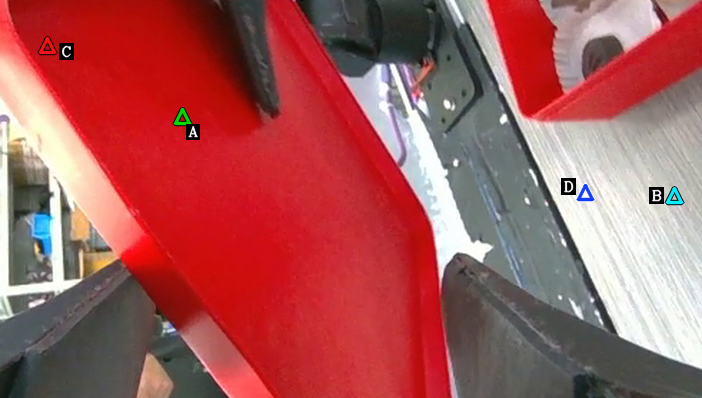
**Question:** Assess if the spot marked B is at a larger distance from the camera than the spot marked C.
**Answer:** Yes.

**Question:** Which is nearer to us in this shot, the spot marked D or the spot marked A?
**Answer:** The spot marked A.

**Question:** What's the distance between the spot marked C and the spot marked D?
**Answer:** 39.3cm.

